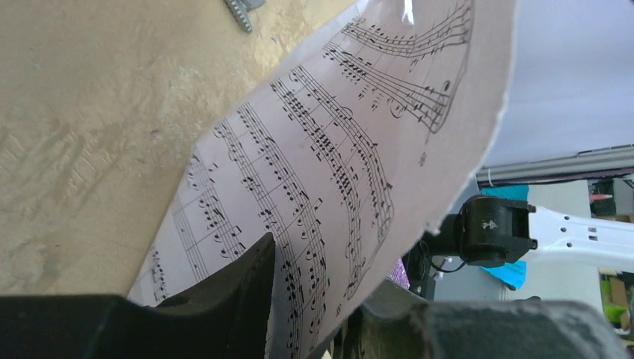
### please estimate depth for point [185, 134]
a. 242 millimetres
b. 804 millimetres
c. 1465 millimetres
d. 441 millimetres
a.

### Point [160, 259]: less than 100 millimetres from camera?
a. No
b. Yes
a.

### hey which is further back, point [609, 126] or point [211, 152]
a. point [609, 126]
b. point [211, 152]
a.

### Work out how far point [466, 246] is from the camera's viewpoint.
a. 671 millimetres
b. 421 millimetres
b.

